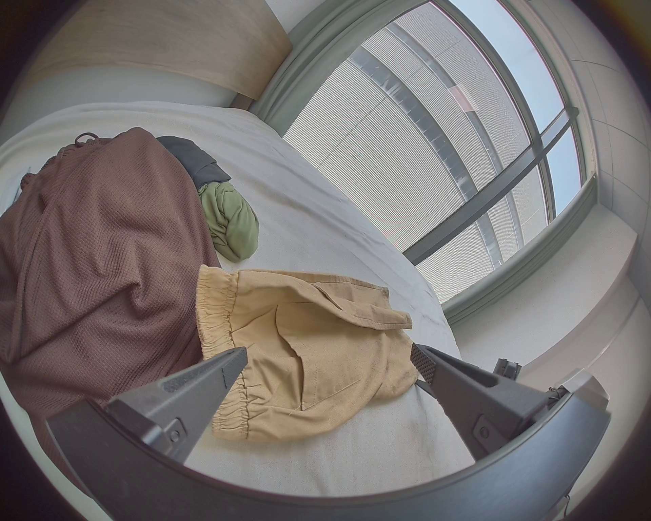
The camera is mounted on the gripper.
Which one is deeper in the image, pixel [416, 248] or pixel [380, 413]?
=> pixel [416, 248]
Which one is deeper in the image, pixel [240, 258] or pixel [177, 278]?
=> pixel [240, 258]
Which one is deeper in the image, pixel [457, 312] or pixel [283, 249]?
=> pixel [457, 312]
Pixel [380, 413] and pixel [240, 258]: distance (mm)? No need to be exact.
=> 343 millimeters
